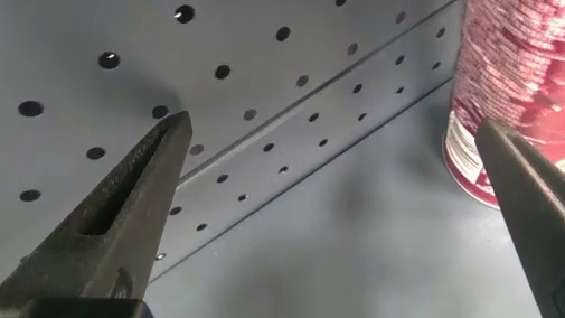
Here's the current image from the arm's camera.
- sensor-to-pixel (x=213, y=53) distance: 0.12 meters.
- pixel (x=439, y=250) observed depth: 0.17 meters.
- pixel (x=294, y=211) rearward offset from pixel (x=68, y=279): 0.12 meters.
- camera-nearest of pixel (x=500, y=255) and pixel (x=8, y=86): Pixel (x=8, y=86).
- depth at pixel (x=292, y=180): 0.20 meters.
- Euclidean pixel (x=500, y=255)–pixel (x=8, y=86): 0.19 meters.
